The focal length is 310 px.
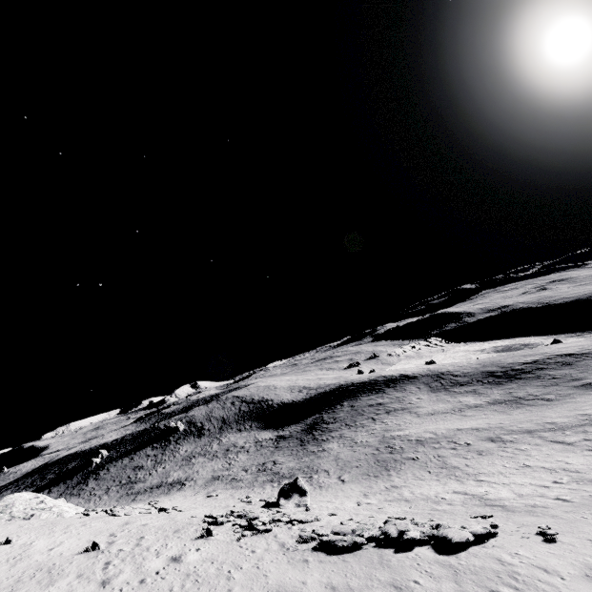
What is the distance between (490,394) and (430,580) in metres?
51.4

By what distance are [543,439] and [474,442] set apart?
637cm

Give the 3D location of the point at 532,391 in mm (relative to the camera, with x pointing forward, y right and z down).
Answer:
(48677, 37929, 15662)

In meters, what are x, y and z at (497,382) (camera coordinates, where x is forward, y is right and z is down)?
(57.73, 38.26, 16.94)

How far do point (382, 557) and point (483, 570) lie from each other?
4130mm

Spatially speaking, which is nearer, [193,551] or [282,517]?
[193,551]

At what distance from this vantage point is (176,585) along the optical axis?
13587 mm

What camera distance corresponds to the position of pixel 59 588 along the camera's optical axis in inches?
562

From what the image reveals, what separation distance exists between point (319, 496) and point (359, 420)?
28.7 m

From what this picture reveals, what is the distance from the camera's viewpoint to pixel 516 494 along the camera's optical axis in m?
20.6

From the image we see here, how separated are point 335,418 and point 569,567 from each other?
56.9m

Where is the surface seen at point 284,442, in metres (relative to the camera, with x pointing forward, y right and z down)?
(64.68, -2.37, 31.74)

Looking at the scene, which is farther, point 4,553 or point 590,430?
point 590,430

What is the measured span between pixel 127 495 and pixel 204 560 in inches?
2456

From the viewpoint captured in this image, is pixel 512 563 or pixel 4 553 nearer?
pixel 512 563

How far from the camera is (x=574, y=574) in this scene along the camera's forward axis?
10.9m

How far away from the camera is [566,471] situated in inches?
859

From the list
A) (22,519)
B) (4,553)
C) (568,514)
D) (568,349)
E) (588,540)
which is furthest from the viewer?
(568,349)

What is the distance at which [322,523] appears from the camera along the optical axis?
19884 millimetres

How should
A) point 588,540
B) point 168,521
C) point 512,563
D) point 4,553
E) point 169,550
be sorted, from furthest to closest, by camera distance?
point 168,521, point 4,553, point 169,550, point 588,540, point 512,563

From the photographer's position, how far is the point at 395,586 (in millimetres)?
11629

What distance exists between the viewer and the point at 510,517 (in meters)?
16.6

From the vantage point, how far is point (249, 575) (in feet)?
44.9
